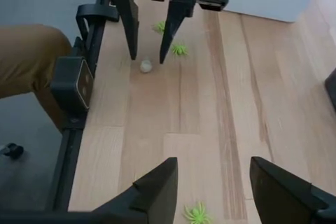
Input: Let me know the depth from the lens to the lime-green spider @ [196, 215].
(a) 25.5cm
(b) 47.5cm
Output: (a) 25.5cm
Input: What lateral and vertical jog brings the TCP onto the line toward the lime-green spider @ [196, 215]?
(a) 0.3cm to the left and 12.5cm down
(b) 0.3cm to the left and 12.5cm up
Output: (a) 0.3cm to the left and 12.5cm down
